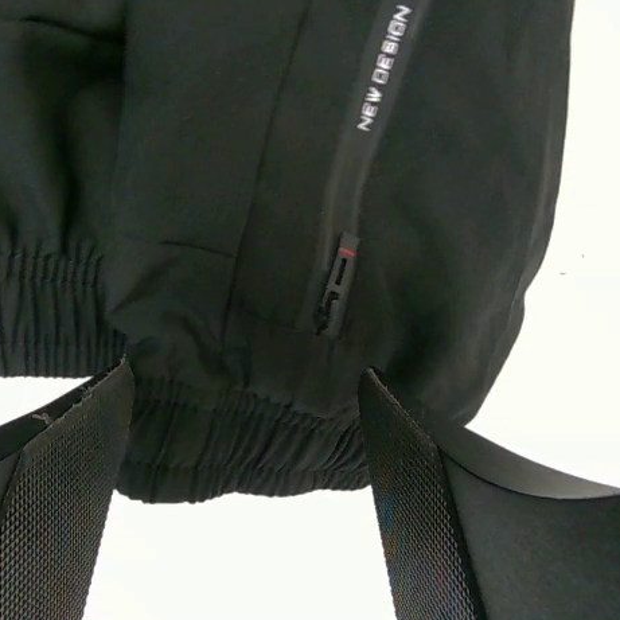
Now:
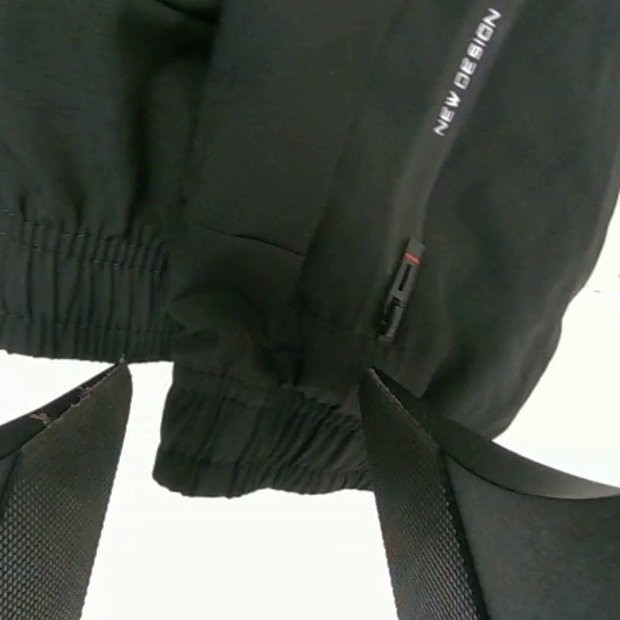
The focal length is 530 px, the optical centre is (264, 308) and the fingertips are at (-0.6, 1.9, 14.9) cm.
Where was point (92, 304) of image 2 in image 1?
[37, 321]
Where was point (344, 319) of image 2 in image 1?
[284, 317]
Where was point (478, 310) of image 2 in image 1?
[424, 298]
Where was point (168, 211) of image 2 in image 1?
[101, 227]
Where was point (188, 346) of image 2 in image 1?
[135, 354]
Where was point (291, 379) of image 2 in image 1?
[241, 381]
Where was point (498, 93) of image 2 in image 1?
[418, 85]
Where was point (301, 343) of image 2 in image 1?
[247, 344]
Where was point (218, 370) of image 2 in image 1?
[166, 376]
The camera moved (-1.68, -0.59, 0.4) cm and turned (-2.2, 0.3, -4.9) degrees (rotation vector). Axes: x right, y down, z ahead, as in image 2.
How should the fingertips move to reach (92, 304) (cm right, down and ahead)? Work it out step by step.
Match in image 1: (37, 321)
Lens distortion: small
Corrected for the turn = (37, 321) rotated by (2.2, -0.3, 4.9) degrees = (34, 281)
Parallax in x = 34 - 92 = -58 px
Pixels from centre = 34 - 264 = -230 px
Depth = (focal length * move right - pixels from centre * move ahead) / parallax = (530 * (-1.68) - (-230) * 0.4) / (-58) = (-890.4 - (-92)) / (-58) = -798.4 / (-58) = 13.8 cm
Right of the camera = (x - centre x) * depth / focal length = (92 - 264) * 13.8 / 530 = -4.5 cm
Down from the camera = (y - centre y) * depth / focal length = (304 - 308) * 13.8 / 530 = -0.1 cm
Offset = (right, down, depth) - fingertips = (-4.5, -0.1, 13.8) - (-0.6, 1.9, 14.9) = (-3.9, -2.0, -1.1) cm
Between the fingers? no
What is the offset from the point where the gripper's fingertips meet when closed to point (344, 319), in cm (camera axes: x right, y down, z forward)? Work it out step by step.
Match in image 1: (284, 317)
Lens distortion: small
Corrected for the turn = (284, 317) rotated by (2.2, -0.3, 4.9) degrees = (281, 298)
Parallax in x = 281 - 344 = -63 px
Pixels from centre = 281 - 264 = 17 px
Depth = (focal length * move right - pixels from centre * move ahead) / parallax = (530 * (-1.68) - 17 * 0.4) / (-63) = (-890.4 - 6.8) / (-63) = -897.2 / (-63) = 14.2 cm
Right of the camera = (x - centre x) * depth / focal length = (344 - 264) * 14.2 / 530 = 2.1 cm
Down from the camera = (y - centre y) * depth / focal length = (319 - 308) * 14.2 / 530 = 0.3 cm
Offset = (right, down, depth) - fingertips = (2.1, 0.3, 14.2) - (-0.6, 1.9, 14.9) = (2.7, -1.6, -0.7) cm
Between the fingers? maybe
